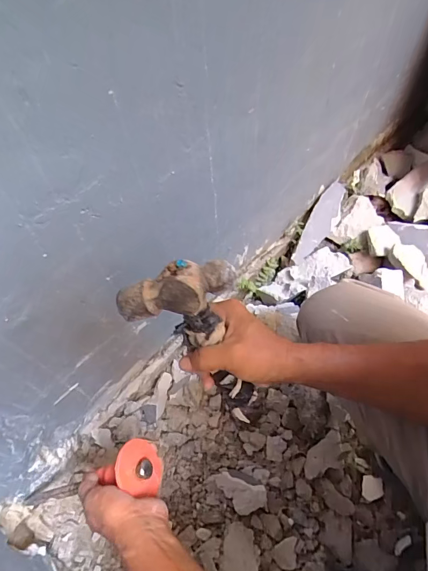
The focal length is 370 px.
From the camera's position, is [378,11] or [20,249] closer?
[20,249]

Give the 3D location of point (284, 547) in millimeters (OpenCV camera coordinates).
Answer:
(123, 456, 645)

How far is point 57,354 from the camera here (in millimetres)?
499

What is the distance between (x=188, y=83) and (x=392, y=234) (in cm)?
68.9

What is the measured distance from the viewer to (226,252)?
71.9 cm

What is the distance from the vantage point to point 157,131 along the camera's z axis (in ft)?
1.303

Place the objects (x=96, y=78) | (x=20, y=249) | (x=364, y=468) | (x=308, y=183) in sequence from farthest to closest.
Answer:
(x=308, y=183) → (x=364, y=468) → (x=20, y=249) → (x=96, y=78)

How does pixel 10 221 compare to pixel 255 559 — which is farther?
pixel 255 559

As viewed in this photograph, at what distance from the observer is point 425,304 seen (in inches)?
31.89

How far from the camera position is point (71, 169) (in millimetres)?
342

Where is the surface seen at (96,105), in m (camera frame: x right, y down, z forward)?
(-0.103, -0.158, 0.325)

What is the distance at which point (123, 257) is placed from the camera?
48.2 cm

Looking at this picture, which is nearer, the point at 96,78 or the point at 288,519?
the point at 96,78

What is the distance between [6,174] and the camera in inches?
11.75

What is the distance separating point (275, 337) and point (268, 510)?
439mm

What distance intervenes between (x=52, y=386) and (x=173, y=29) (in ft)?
1.532

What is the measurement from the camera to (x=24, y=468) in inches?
21.60

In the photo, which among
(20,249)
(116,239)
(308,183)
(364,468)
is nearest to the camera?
(20,249)

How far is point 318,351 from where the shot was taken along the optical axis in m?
0.401

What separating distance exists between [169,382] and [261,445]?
0.711ft

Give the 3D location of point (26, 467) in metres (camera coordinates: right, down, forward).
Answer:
(-0.280, 0.271, 0.552)

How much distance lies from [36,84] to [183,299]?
20.6cm

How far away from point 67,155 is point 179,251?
0.258 m
